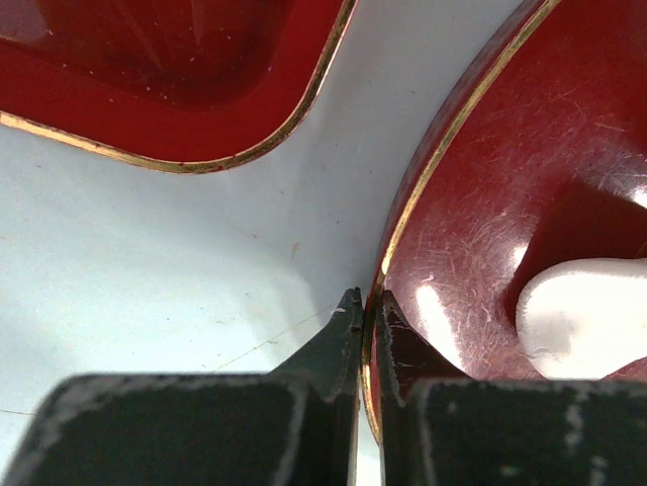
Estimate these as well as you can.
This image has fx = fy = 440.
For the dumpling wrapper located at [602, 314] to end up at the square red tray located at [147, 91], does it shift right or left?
left
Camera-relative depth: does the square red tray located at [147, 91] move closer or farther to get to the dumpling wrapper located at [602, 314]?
farther
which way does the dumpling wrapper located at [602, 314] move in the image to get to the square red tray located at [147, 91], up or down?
up
